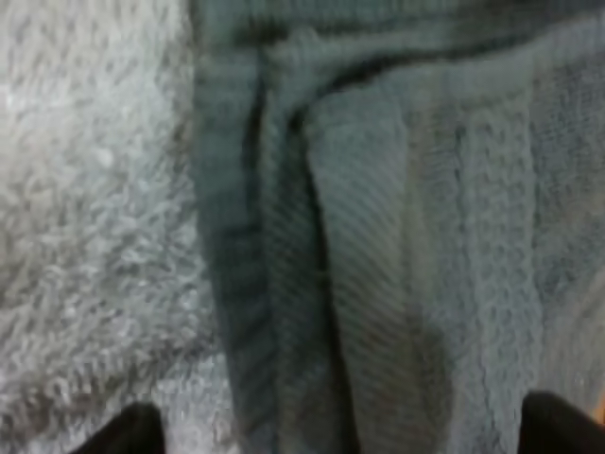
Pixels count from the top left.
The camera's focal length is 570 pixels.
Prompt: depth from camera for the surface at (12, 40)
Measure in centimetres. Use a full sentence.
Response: The camera sees the surface at (12, 40) at a depth of 7.7 centimetres.

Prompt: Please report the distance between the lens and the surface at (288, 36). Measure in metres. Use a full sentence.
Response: From the viewpoint of this photo, the surface at (288, 36) is 0.098 metres away.

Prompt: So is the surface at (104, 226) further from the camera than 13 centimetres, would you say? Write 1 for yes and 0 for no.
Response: 0

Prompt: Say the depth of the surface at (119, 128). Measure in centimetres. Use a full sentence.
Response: The camera is separated from the surface at (119, 128) by 9.0 centimetres.

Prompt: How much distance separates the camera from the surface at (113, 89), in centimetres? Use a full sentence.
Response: From the viewpoint of this photo, the surface at (113, 89) is 8.8 centimetres away.

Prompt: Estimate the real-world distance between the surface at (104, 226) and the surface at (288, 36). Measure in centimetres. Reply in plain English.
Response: Straight-line distance, the surface at (104, 226) to the surface at (288, 36): 4.4 centimetres.

